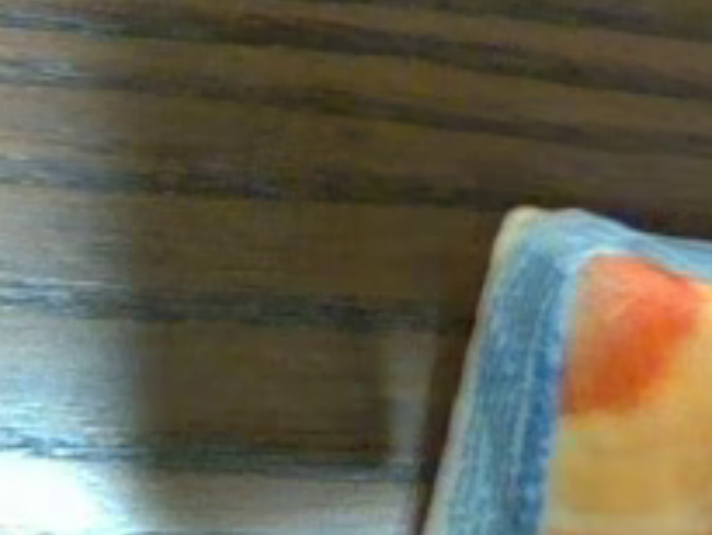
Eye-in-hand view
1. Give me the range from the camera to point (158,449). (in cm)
11.5
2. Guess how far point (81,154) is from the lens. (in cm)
11.0
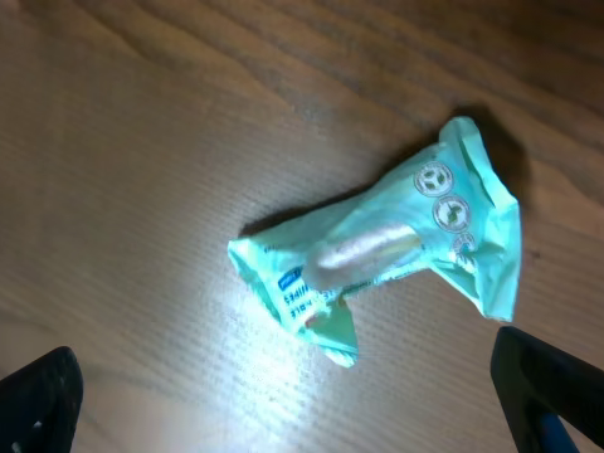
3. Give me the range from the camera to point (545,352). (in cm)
8.2
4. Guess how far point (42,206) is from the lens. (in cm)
23.6
